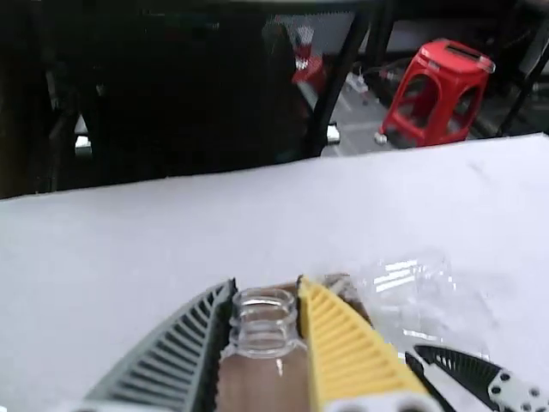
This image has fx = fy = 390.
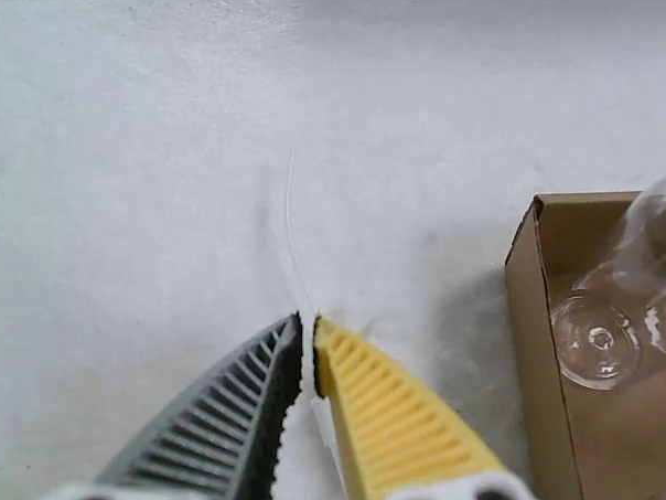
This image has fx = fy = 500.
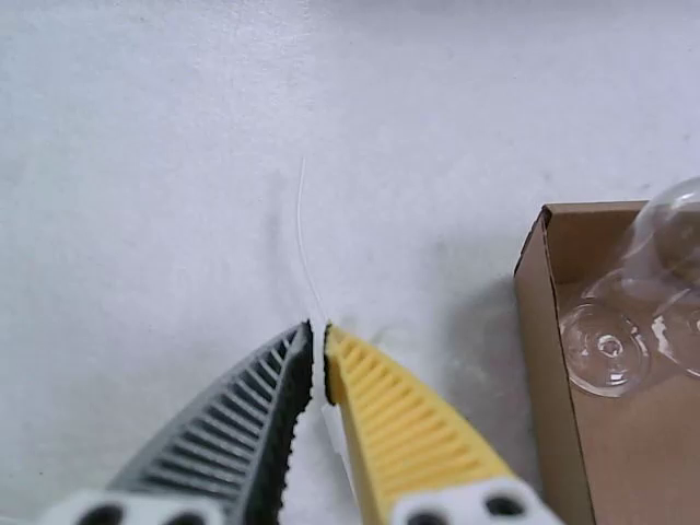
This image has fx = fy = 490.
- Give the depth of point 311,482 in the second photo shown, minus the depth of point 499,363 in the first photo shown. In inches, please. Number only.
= -8.6
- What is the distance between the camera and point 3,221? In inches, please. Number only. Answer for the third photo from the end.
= 16.5
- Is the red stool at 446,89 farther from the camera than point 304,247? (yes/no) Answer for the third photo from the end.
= Yes.
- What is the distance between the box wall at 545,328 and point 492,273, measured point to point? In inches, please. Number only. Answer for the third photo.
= 1.7
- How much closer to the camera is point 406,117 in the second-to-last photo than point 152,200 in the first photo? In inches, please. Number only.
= 8.7
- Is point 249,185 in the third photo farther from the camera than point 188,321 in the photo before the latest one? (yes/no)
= Yes.
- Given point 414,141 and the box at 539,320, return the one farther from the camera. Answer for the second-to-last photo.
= point 414,141
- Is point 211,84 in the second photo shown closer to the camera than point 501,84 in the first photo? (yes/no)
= Yes.
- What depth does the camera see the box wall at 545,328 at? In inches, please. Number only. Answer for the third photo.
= 6.8
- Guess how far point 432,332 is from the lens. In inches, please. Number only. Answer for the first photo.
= 16.0
